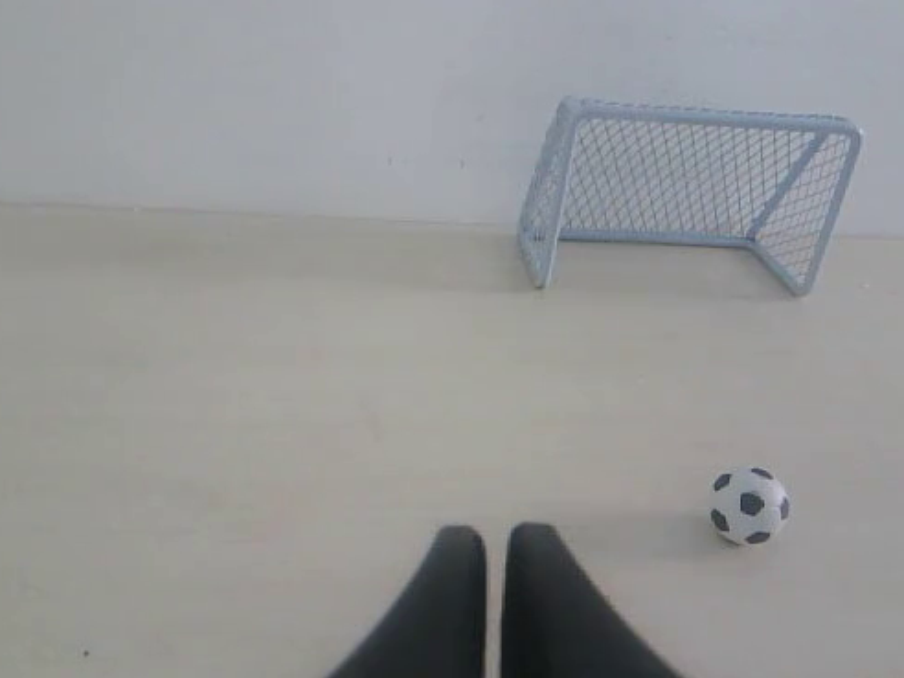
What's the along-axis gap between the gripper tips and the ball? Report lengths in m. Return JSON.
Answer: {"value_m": 0.255}
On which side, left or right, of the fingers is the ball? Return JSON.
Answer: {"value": "right"}
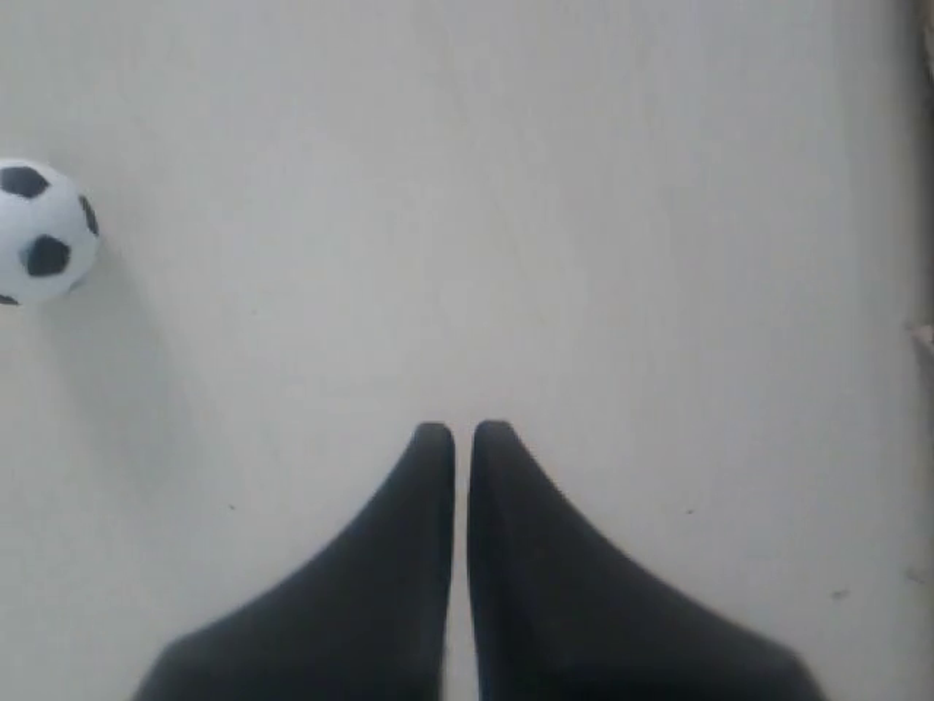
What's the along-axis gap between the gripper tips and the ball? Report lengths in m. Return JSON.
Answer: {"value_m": 0.061}
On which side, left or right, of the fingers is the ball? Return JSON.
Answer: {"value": "left"}
